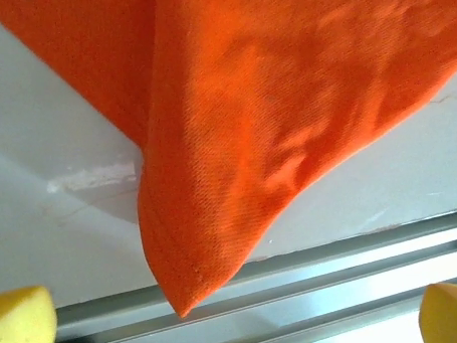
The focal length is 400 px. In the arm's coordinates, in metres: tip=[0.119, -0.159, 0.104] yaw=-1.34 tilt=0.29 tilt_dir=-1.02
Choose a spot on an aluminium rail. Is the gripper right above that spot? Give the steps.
Aluminium rail: pixel (360, 260)
Going straight down, the gripper lands at: (194, 205)
Gap right in the image ≈ 0.098 m
Gap up in the image ≈ -0.066 m
Image right, in the arm's axes = (cos(yaw), sin(yaw)) = (cos(-1.34), sin(-1.34)) = (0.229, -0.973)
Image up, in the arm's axes = (-sin(yaw), cos(yaw)) = (0.973, 0.229)
Move = gap right · image right + gap up · image up = 0.098 · (0.229, -0.973) + (-0.066) · (0.973, 0.229) = (-0.042, -0.110) m
New position = tip + move = (0.119, -0.159) + (-0.042, -0.110) = (0.077, -0.269) m
Length of the move = √((-0.042)² + (-0.110)²) = 0.118 m
Lined up (within 0.02 m)? 0.118 ≥ 0.02, so no
